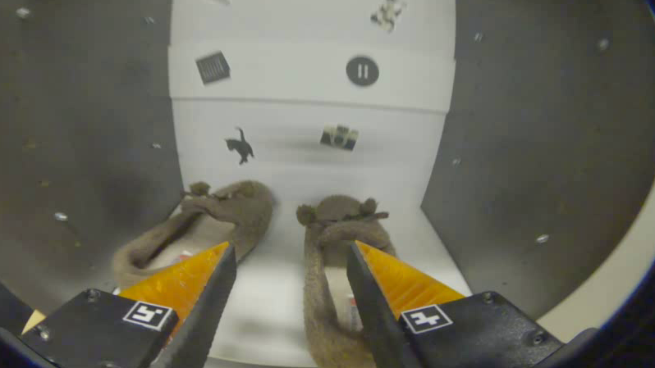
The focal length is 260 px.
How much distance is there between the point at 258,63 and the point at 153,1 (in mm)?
148

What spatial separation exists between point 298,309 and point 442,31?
1.207 ft

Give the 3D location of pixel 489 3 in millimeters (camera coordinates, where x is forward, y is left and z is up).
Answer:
(162, -177, 192)

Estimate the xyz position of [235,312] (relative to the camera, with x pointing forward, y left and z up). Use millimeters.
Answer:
(185, 69, -126)

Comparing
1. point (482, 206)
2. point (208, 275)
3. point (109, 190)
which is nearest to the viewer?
point (208, 275)

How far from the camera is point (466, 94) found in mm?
253

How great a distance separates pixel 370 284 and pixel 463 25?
0.313 meters

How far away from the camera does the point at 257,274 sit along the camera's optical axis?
231 millimetres

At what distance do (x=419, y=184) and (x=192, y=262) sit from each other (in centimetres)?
30.8

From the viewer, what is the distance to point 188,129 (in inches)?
11.18

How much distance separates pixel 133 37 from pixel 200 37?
0.295ft

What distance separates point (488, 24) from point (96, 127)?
14.85 inches

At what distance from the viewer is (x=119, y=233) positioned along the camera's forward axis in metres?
0.186

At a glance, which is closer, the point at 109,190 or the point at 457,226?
the point at 109,190

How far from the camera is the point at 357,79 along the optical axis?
0.271 meters

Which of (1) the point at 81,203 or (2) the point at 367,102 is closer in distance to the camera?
(1) the point at 81,203

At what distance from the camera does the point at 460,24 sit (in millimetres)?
227

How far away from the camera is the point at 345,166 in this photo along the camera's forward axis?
32.7cm

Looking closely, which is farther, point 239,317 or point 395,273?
point 239,317

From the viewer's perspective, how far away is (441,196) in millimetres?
322

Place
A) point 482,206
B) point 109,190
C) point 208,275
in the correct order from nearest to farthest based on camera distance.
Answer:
point 208,275, point 109,190, point 482,206

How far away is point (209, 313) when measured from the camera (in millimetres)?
96

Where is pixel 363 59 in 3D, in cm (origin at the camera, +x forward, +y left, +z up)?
(26.0, -4.4, 15.5)
